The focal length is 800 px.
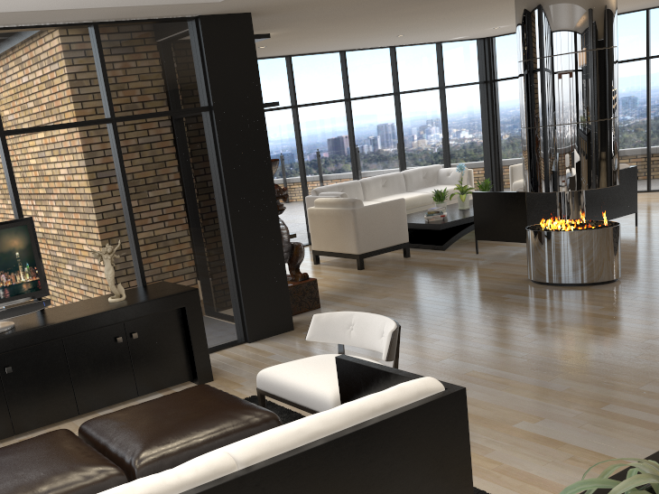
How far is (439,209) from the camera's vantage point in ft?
34.7

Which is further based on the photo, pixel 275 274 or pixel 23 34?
pixel 275 274

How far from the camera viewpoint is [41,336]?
5.27m

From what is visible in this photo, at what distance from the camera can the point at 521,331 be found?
6406 mm

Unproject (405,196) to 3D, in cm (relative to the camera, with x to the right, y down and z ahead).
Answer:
(114, -74, 1232)

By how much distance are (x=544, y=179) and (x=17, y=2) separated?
15.6 feet

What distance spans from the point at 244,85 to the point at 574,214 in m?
3.29

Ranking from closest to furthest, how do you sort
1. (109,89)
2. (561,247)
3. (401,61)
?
(109,89) → (561,247) → (401,61)

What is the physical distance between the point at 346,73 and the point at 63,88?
22.7ft

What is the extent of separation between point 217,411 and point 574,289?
4605mm

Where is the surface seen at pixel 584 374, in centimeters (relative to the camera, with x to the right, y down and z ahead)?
(168, 84, 527)

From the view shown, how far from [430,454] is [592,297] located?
4592mm

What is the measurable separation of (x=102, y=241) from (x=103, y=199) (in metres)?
0.33

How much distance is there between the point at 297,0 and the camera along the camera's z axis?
662 centimetres

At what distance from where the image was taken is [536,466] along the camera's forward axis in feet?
13.2

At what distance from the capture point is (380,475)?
2.90 metres

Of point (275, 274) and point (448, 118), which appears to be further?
point (448, 118)

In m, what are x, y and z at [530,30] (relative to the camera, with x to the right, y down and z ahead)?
(1.78, -1.90, 7.53)

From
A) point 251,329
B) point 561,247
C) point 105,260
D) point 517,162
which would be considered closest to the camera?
point 105,260

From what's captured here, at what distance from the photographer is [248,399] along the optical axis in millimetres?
5490

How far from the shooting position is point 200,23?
6.63m

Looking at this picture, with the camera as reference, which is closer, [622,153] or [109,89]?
[109,89]

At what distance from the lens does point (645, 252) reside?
879cm
